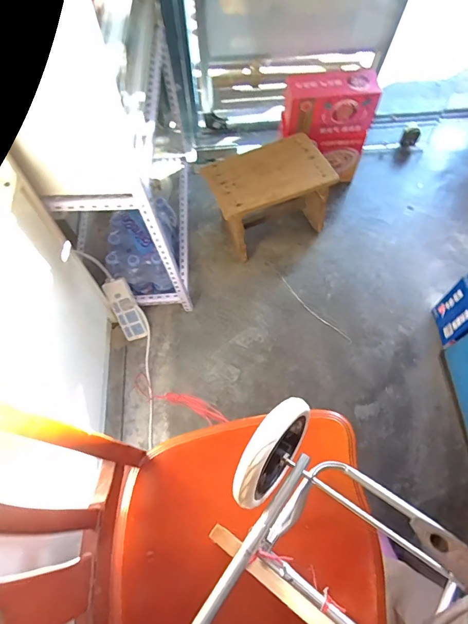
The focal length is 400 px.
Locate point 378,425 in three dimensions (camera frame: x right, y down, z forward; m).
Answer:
(0.400, 0.316, 1.117)

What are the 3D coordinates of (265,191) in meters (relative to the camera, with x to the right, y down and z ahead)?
(0.089, -0.338, 1.133)

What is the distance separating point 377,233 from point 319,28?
0.763 m

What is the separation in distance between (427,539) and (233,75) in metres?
2.124

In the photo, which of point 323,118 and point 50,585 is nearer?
point 50,585

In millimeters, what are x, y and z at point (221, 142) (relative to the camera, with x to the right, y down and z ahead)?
(-46, -648, 1535)

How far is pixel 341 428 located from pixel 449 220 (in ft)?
3.402

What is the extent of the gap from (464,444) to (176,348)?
2.791ft

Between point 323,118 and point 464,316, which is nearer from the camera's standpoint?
point 464,316

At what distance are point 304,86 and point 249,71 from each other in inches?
34.95

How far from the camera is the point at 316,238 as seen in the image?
1.381 meters

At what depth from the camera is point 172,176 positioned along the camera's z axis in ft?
4.745

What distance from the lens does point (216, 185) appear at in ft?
3.776

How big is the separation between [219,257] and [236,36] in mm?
752

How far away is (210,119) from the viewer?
61.49 inches

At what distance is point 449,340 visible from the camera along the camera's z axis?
1157mm

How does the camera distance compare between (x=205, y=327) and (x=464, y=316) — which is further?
(x=205, y=327)

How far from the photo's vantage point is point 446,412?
1123 millimetres

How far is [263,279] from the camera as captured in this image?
1298mm

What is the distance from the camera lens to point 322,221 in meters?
1.362

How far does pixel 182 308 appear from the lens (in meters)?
1.276

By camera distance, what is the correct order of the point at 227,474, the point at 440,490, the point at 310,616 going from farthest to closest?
the point at 440,490
the point at 227,474
the point at 310,616

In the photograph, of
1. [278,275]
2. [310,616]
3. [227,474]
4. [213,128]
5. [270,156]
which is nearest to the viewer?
[310,616]
